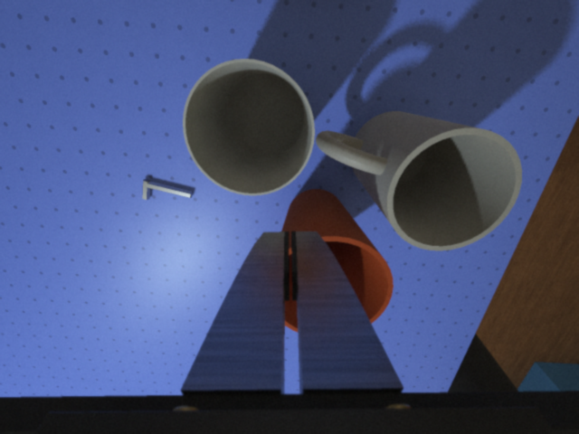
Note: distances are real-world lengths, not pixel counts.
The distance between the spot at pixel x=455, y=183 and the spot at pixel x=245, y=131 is 16 cm.
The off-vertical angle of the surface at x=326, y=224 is 6 deg.
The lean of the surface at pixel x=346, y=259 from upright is 6 deg.
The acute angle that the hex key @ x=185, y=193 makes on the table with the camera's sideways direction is 15 deg.
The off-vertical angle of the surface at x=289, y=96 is 90 deg.
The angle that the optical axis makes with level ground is 65 deg.
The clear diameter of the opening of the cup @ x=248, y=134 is 6 cm.
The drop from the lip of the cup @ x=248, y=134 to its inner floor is 9 cm.
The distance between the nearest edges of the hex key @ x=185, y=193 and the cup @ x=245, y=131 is 6 cm.
